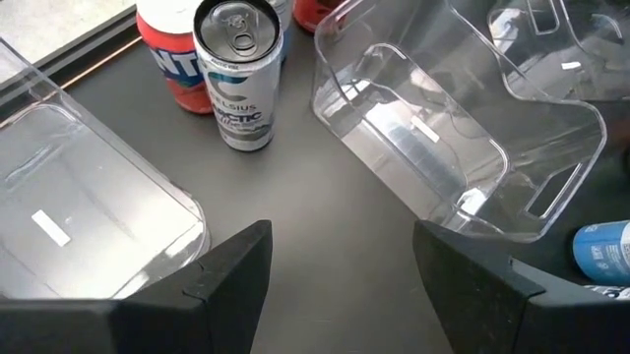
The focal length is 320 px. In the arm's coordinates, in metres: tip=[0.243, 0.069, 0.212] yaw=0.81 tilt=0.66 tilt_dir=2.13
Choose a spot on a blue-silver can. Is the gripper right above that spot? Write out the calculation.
Blue-silver can: at (602, 239)
Where the gripper would land: (285, 261)
Gap right in the image ≈ 0.339 m
Gap up in the image ≈ 0.023 m
Image right, in the arm's axes = (cos(yaw), sin(yaw)) = (cos(0.81), sin(0.81)) = (0.689, 0.724)
Image up, in the arm's axes = (-sin(yaw), cos(yaw)) = (-0.724, 0.689)
Move = gap right × image right + gap up × image up = 0.339 × (0.689, 0.724) + 0.023 × (-0.724, 0.689) = (0.217, 0.261) m
Goal = tip + move = (0.243, 0.069) + (0.217, 0.261) = (0.460, 0.330) m
Distance to move = √(0.217² + 0.261²) = 0.339 m
Lined up (within 0.02 m)? 0.339 ≥ 0.02, so no
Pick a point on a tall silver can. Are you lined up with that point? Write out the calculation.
Tall silver can: at (237, 29)
Where the gripper would land: (285, 261)
Gap right in the image ≈ -0.049 m
Gap up in the image ≈ 0.134 m
Image right, in the arm's axes = (cos(yaw), sin(yaw)) = (cos(0.81), sin(0.81)) = (0.689, 0.724)
Image up, in the arm's axes = (-sin(yaw), cos(yaw)) = (-0.724, 0.689)
Move = gap right × image right + gap up × image up = -0.049 × (0.689, 0.724) + 0.134 × (-0.724, 0.689) = (-0.131, 0.057) m
Goal = tip + move = (0.243, 0.069) + (-0.131, 0.057) = (0.112, 0.126) m
Distance to move = √((-0.131)² + 0.057²) = 0.143 m
Lined up (within 0.02 m)? 0.143 ≥ 0.02, so no
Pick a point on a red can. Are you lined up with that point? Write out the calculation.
Red can: at (164, 16)
Where the gripper would land: (285, 261)
Gap right in the image ≈ -0.105 m
Gap up in the image ≈ 0.165 m
Image right, in the arm's axes = (cos(yaw), sin(yaw)) = (cos(0.81), sin(0.81)) = (0.689, 0.724)
Image up, in the arm's axes = (-sin(yaw), cos(yaw)) = (-0.724, 0.689)
Move = gap right × image right + gap up × image up = -0.105 × (0.689, 0.724) + 0.165 × (-0.724, 0.689) = (-0.192, 0.038) m
Goal = tip + move = (0.243, 0.069) + (-0.192, 0.038) = (0.051, 0.107) m
Distance to move = √((-0.192)² + 0.038²) = 0.196 m
Lined up (within 0.02 m)? 0.196 ≥ 0.02, so no
